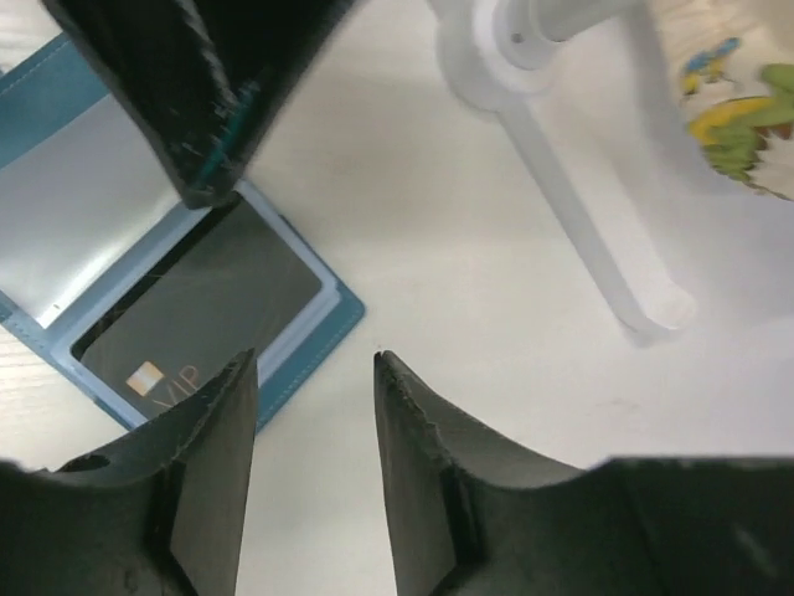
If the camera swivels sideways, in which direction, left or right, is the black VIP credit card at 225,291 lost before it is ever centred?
Right.
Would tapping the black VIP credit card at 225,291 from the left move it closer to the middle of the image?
Yes.
